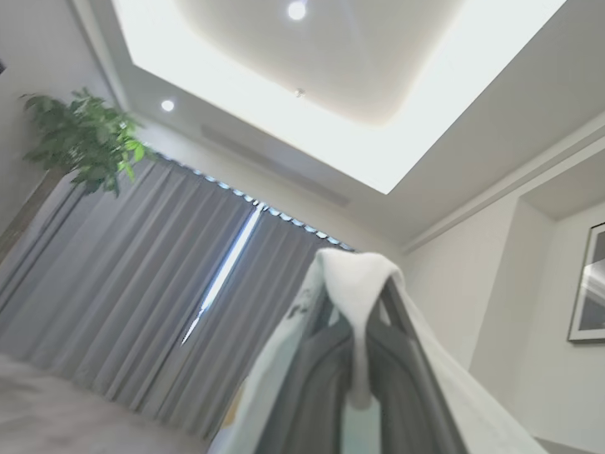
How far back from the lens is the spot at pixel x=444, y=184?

2.93 m

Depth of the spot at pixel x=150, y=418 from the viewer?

3.32 m

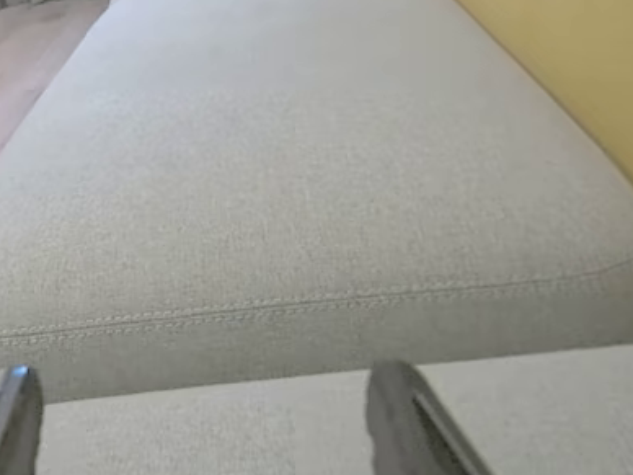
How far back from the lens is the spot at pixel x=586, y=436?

0.33 m

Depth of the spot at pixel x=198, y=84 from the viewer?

0.81 m

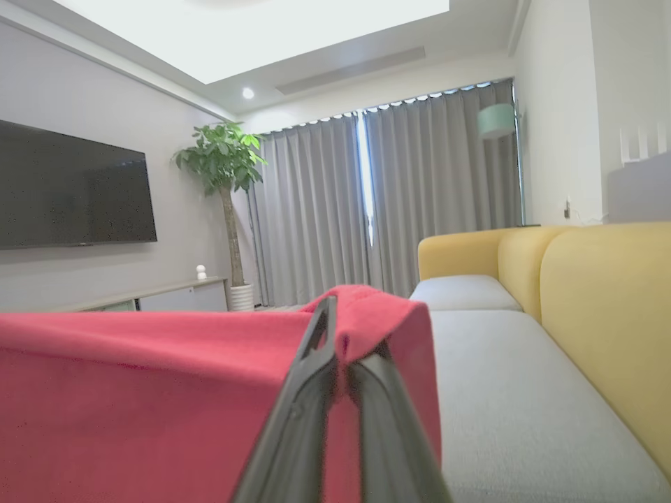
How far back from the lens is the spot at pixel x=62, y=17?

2.29 m

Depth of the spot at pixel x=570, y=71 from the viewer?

1.76 m

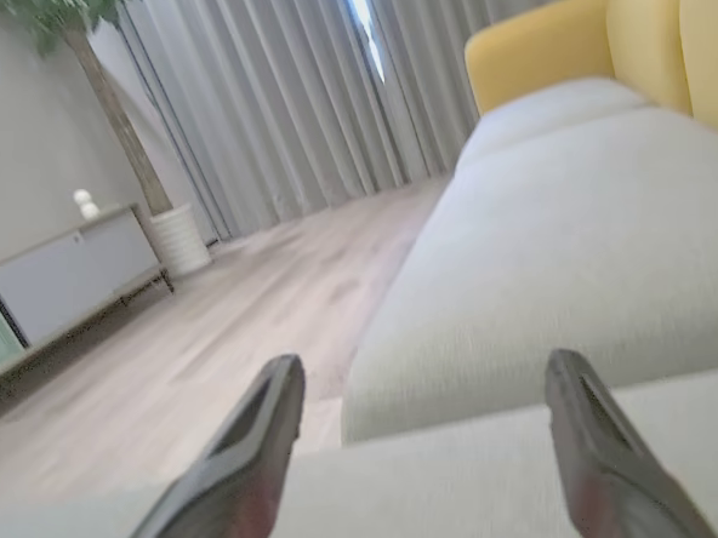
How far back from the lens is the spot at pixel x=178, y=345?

2.23 m

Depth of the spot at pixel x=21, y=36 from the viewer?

3.24 m

